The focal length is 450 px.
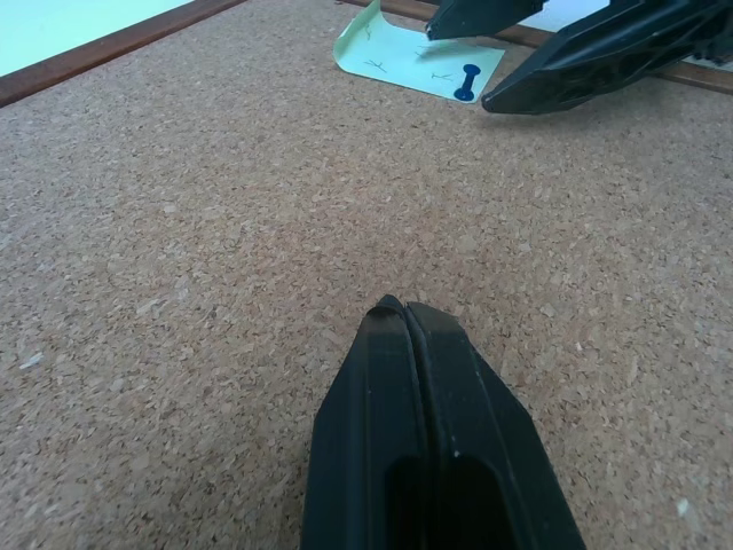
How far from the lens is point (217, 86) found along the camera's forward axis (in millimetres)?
185

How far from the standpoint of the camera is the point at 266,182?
14.5 centimetres

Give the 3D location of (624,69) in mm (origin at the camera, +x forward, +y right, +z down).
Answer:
(155, 89, -73)

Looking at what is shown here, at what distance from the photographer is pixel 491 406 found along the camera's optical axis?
0.07 m

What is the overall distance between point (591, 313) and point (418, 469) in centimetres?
8.0

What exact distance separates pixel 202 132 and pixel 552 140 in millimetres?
130

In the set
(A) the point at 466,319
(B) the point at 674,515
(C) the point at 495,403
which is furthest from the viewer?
(A) the point at 466,319

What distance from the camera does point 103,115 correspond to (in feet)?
0.56

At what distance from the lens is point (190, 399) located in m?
0.10

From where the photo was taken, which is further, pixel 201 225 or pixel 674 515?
pixel 201 225

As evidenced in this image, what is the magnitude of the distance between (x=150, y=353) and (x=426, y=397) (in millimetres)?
71

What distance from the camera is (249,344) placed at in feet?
0.35

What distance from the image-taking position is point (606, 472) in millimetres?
91

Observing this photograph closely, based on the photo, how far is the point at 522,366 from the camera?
0.349 feet

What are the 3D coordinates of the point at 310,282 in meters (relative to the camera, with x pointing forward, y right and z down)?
(0.119, -0.015, 0.001)

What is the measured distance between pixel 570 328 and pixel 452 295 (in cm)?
3.0

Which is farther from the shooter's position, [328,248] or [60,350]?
[328,248]

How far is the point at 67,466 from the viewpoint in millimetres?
89

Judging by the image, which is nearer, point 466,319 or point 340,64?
point 466,319

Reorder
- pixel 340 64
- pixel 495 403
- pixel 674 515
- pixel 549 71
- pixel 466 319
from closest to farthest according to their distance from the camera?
1. pixel 495 403
2. pixel 674 515
3. pixel 466 319
4. pixel 549 71
5. pixel 340 64

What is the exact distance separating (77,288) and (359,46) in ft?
0.53

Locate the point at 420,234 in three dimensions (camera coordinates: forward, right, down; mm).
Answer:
(133, 16, -13)

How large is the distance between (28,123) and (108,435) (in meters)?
0.14
